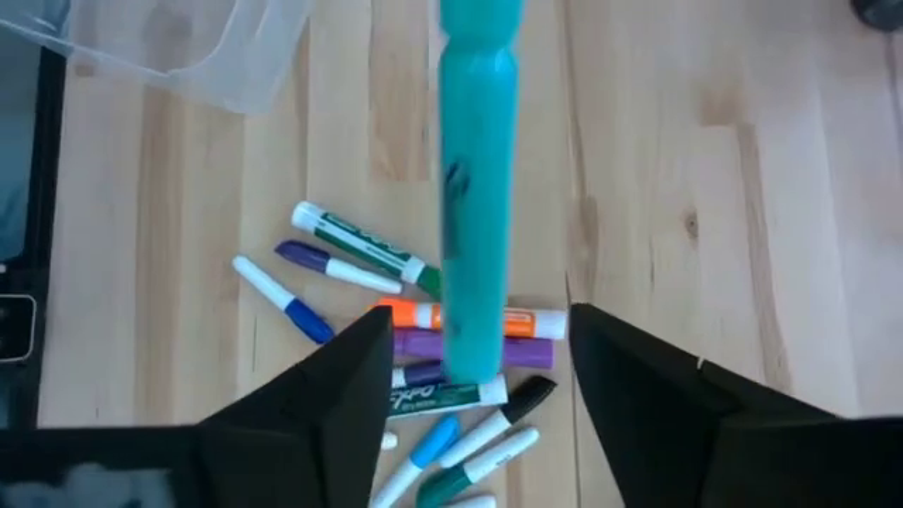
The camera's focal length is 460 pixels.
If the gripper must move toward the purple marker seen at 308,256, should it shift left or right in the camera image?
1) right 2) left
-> 2
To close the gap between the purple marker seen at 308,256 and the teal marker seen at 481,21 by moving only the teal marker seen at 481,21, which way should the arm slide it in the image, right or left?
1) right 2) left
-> 2
